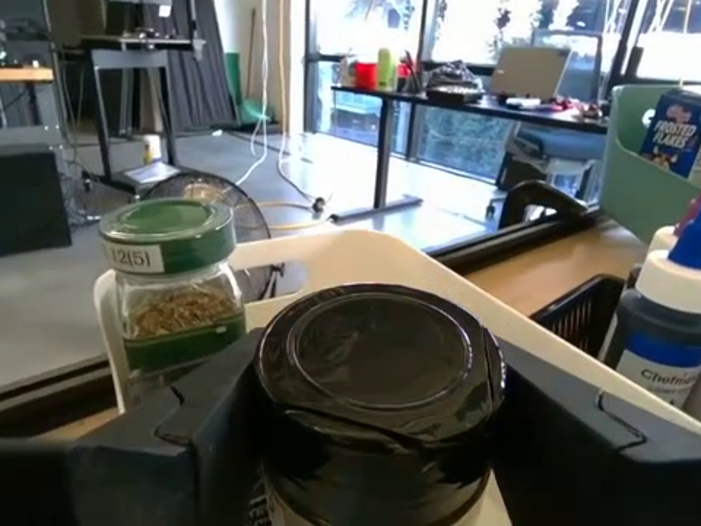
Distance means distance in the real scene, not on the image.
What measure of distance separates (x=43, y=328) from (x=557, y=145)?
280.4cm

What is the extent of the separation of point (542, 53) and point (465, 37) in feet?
5.139

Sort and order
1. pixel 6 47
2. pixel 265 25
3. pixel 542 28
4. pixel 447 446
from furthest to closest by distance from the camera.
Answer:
pixel 265 25, pixel 542 28, pixel 6 47, pixel 447 446

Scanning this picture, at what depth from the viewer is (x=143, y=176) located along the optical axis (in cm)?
305.2

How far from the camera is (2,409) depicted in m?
0.199

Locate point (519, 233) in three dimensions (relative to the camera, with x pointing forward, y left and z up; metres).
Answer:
(0.440, -0.153, 0.027)

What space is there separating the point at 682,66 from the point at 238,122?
11.690 feet

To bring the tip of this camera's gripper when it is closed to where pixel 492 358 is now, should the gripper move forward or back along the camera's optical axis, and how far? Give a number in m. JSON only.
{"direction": "back", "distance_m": 0.023}

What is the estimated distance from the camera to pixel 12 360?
1532mm

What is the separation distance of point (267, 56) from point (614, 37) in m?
2.936

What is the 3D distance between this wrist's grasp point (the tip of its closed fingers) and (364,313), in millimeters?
17

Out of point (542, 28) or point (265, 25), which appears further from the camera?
point (265, 25)

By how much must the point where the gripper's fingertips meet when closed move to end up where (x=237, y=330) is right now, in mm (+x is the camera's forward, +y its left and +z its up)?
(48, 42, -3)

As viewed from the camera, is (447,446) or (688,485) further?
(447,446)

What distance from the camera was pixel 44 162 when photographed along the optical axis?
221.3cm

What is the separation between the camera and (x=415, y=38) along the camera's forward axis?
384.1cm

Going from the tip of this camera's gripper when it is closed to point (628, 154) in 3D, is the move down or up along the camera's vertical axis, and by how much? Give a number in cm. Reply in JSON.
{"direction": "up", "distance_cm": 12.1}

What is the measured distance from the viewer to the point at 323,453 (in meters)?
0.074

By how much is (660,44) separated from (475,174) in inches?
56.40

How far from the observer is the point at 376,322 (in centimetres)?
9.4

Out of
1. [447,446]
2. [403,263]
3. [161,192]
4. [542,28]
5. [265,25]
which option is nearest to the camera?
[447,446]

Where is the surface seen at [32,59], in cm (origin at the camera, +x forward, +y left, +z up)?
(235.9, 165.7, 106.3)

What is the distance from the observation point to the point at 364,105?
4351 millimetres

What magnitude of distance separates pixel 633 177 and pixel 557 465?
457 mm

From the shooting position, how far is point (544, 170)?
2928 mm

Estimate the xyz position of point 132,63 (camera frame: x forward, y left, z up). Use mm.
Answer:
(2703, 1286, 1172)

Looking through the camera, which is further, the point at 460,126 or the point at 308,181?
the point at 460,126
